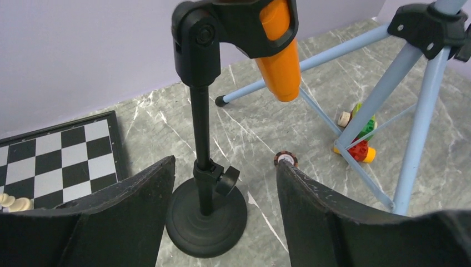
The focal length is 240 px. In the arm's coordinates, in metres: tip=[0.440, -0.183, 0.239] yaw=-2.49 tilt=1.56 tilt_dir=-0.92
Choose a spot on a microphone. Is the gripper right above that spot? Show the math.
Microphone: pixel (279, 66)
Going straight down, the gripper lands at: (222, 248)
Gap right in the picture ≈ 0.036 m
Gap up in the picture ≈ 0.068 m
Picture right, in the arm's axes = (cos(yaw), sin(yaw)) = (cos(-2.49), sin(-2.49)) = (-0.795, -0.606)
Picture up, in the arm's axes = (-sin(yaw), cos(yaw)) = (0.606, -0.795)
Move = gap right × picture right + gap up × picture up = 0.036 × (-0.795, -0.606) + 0.068 × (0.606, -0.795) = (0.013, -0.076) m
Target = tip + move = (0.440, -0.183) + (0.013, -0.076) = (0.453, -0.259) m
Distance to move = √(0.013² + (-0.076)²) = 0.077 m
Lined up (within 0.02 m)? 0.077 ≥ 0.02, so no
